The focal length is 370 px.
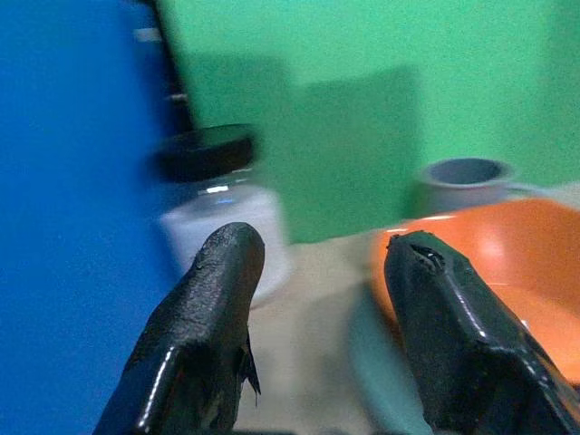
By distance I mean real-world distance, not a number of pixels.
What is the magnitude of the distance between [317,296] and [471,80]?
0.957ft

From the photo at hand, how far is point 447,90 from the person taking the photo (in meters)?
0.409

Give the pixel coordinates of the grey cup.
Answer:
(462, 177)

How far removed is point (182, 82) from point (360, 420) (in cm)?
32.6

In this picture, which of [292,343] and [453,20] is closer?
[292,343]

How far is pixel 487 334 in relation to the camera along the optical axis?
0.199 ft

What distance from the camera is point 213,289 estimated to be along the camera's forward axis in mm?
70

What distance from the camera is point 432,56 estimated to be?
15.42 inches

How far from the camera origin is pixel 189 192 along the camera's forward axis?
0.303m

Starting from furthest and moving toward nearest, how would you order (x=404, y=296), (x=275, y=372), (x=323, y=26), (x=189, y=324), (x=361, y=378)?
(x=323, y=26) > (x=275, y=372) > (x=361, y=378) > (x=404, y=296) > (x=189, y=324)

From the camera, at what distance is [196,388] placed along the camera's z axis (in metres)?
0.061

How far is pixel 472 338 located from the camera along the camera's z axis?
0.199ft

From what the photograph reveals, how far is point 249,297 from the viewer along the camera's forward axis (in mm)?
89

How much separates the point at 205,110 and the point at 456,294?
0.347m

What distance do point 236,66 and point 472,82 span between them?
259mm

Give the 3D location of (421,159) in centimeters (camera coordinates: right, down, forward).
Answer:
(15.0, -6.8, 43.5)

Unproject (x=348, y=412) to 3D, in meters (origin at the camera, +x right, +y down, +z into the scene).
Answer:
(0.036, 0.127, 0.240)

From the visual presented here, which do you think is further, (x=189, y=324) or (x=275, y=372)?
(x=275, y=372)
